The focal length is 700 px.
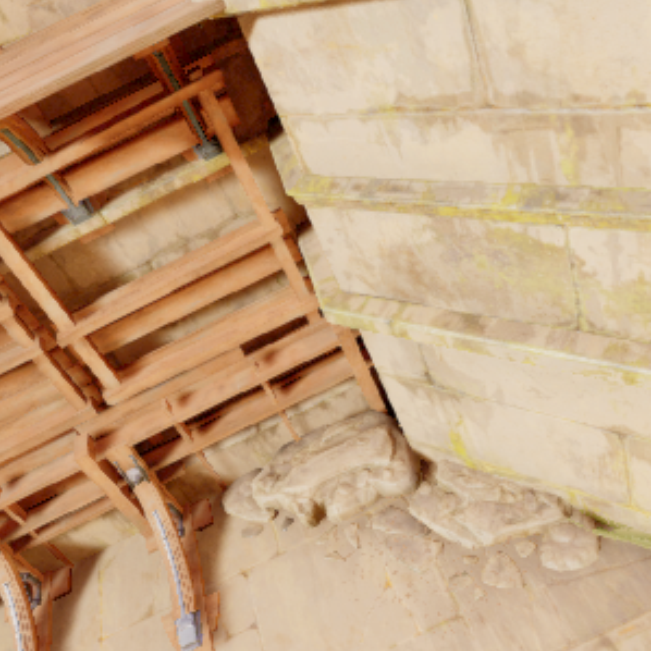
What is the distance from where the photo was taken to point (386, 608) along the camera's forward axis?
5.28 metres

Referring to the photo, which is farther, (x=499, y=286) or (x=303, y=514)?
(x=303, y=514)

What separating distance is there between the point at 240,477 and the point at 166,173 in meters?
2.93

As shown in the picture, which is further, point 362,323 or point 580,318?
point 362,323

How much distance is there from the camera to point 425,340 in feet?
14.3

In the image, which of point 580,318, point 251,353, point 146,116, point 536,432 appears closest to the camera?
point 580,318

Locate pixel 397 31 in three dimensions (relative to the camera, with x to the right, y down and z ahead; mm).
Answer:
(318, -1347, 3096)

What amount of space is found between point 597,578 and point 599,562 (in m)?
0.11

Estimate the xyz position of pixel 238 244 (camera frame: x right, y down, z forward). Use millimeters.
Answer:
(-674, -629, 5203)

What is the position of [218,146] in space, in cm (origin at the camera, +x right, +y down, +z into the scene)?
(-77, -128, 480)

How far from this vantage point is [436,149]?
3498 millimetres

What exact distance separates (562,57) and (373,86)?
0.94 m

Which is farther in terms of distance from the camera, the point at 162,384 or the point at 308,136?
the point at 162,384

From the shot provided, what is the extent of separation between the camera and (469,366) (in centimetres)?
463

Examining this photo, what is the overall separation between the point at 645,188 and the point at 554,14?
0.88 m

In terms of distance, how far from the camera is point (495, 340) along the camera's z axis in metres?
4.03

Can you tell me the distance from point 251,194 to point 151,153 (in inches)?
30.4

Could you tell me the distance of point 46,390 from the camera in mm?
5585

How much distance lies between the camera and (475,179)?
11.5 ft

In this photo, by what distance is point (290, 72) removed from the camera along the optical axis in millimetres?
3606

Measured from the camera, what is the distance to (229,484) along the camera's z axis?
6474mm

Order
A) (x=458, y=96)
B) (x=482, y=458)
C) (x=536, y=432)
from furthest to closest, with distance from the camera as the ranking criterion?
(x=482, y=458), (x=536, y=432), (x=458, y=96)

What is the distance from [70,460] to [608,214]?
15.0 ft
